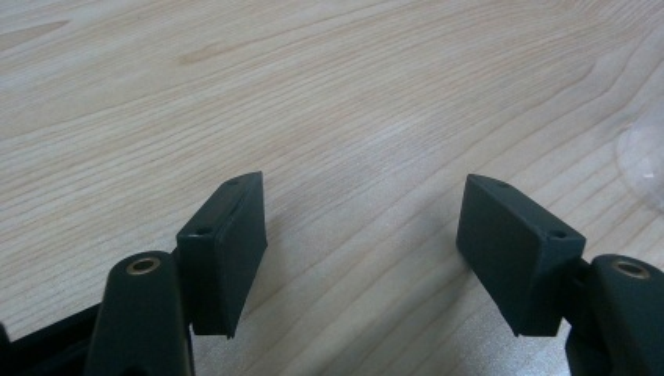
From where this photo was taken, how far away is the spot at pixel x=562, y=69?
The spot at pixel x=562, y=69 sits 14.3 cm from the camera.
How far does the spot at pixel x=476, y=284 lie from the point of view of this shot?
Measured from the camera, the spot at pixel x=476, y=284 is 10.0 cm away.
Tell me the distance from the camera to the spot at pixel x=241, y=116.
In camera coordinates, the spot at pixel x=241, y=116 has a depth of 12.9 cm.
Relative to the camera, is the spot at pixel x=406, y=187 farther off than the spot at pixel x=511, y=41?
No.
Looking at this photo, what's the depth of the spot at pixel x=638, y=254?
The spot at pixel x=638, y=254 has a depth from the camera of 10.5 cm.
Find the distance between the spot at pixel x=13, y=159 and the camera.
From where the picture was taken, the spot at pixel x=13, y=159 is about 11.9 cm away.
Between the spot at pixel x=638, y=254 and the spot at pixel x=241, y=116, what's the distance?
The estimated distance from the spot at pixel x=241, y=116 to the spot at pixel x=638, y=254 is 14.0 cm.
